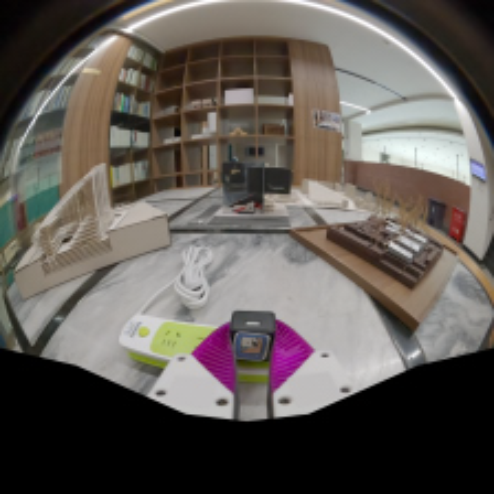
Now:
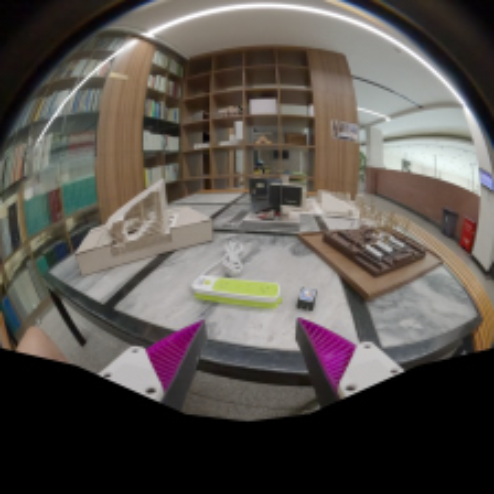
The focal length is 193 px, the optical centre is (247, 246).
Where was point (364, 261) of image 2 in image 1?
[394, 266]
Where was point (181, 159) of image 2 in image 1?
[151, 156]
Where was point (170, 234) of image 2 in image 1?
[109, 240]
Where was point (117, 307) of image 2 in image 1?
[43, 355]
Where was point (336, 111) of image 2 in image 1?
[317, 100]
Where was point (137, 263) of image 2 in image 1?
[71, 284]
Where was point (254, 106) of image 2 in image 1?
[230, 97]
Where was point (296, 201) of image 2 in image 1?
[284, 188]
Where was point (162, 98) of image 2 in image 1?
[132, 91]
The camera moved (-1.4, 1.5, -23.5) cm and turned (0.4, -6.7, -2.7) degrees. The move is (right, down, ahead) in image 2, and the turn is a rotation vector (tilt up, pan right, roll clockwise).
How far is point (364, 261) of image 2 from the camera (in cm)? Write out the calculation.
Same point in image 1: (394, 266)
Lens distortion: too large to triangulate
Estimated depth ≈ 52.8 cm
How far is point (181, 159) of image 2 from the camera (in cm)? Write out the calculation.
Same point in image 1: (151, 156)
Lens distortion: too large to triangulate
Estimated depth ≈ 287.5 cm
